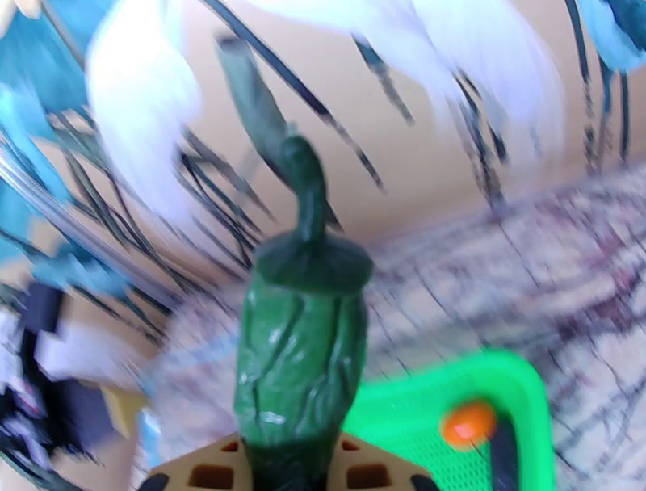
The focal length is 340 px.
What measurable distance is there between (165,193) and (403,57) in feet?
1.510

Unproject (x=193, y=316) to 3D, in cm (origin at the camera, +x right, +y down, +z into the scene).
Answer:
(-24.7, 15.1, 73.6)

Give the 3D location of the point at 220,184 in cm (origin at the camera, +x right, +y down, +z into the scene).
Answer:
(-13.6, -11.0, 55.3)

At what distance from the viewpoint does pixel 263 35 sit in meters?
0.335

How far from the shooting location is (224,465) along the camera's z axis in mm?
67

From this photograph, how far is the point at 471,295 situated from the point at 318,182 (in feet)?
1.300

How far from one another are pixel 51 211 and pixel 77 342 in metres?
0.294

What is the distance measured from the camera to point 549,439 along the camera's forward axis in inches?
7.22

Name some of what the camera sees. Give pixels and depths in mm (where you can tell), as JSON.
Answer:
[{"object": "green pepper", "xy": [298, 363], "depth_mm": 60}, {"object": "green mesh basket", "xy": [516, 379]}]

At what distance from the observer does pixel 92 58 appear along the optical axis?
1.164ft

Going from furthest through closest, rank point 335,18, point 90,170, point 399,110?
point 90,170, point 399,110, point 335,18

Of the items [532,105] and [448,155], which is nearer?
[532,105]

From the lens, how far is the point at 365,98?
40.1 centimetres

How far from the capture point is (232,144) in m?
0.484

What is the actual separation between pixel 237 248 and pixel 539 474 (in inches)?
24.54

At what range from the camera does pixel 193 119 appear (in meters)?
0.452

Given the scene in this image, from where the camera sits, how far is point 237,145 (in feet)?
1.593

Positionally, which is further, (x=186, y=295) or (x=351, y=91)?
(x=186, y=295)
